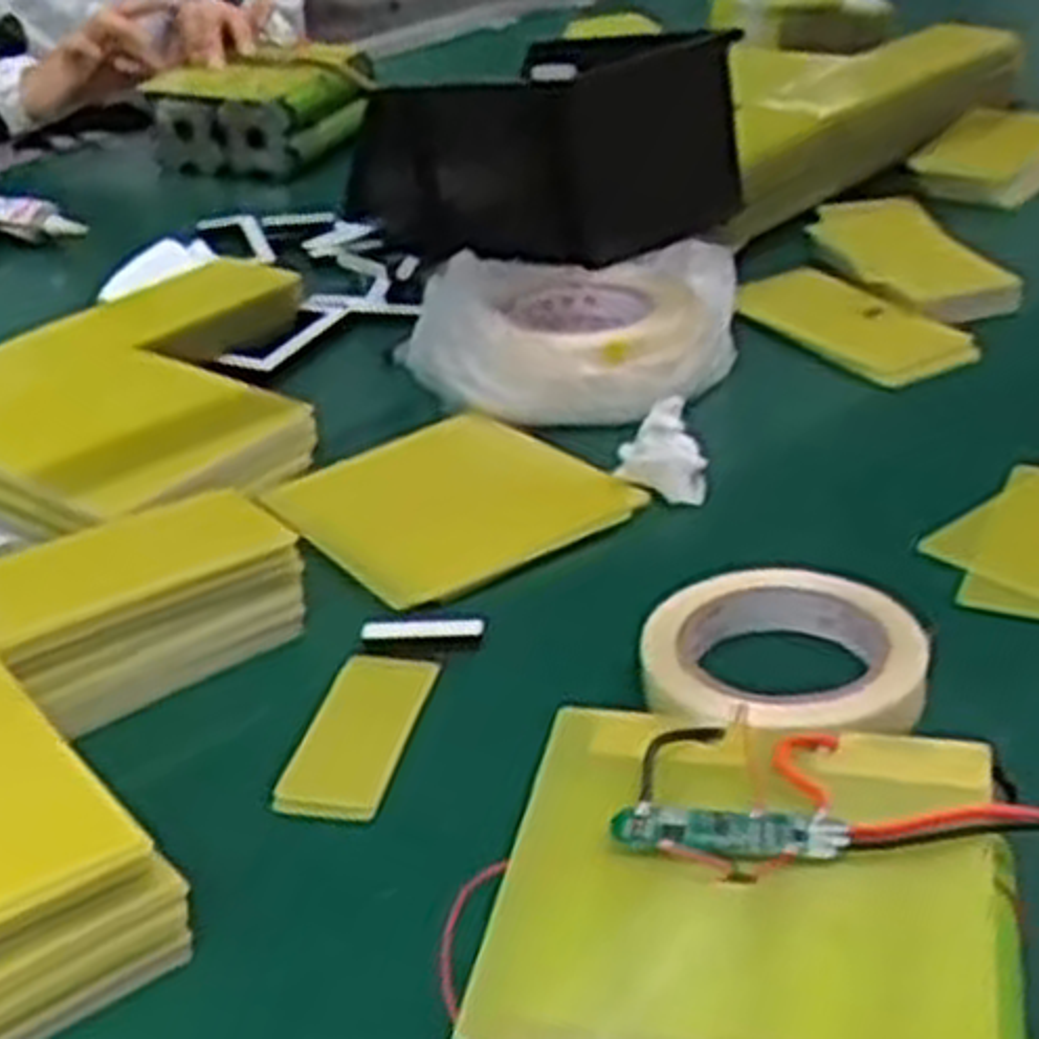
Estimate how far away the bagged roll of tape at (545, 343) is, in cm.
93.2
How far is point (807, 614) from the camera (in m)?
0.650
